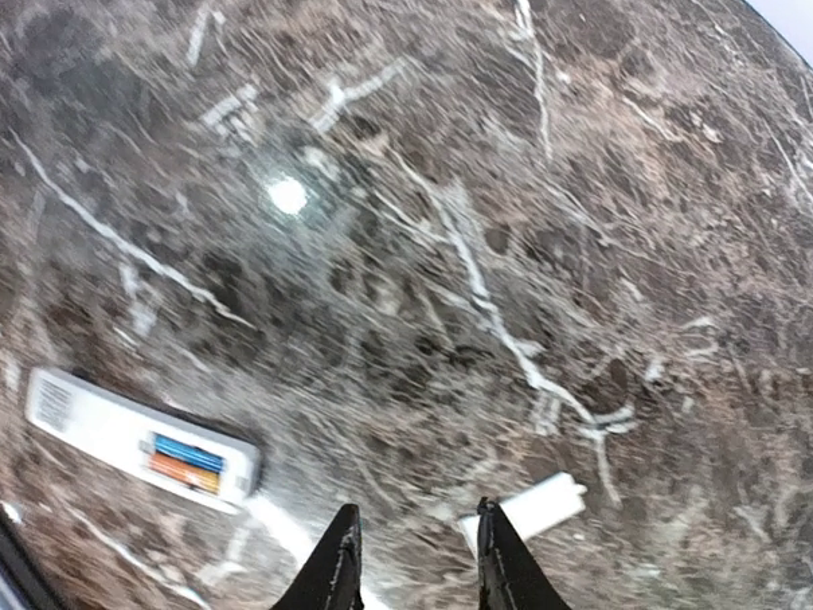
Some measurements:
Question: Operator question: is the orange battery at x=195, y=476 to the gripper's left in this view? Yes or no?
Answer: Yes.

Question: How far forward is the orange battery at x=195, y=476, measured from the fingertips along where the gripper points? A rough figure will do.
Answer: Approximately 3 in.

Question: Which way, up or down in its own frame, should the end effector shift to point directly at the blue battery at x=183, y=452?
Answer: Down.

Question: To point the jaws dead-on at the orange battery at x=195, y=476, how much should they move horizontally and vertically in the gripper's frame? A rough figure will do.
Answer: Left by 4 in, then down by 3 in.

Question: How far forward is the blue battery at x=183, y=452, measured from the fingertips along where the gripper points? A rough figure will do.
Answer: Approximately 3 in.

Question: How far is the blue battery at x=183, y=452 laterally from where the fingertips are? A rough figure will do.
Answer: Left by 5 in.

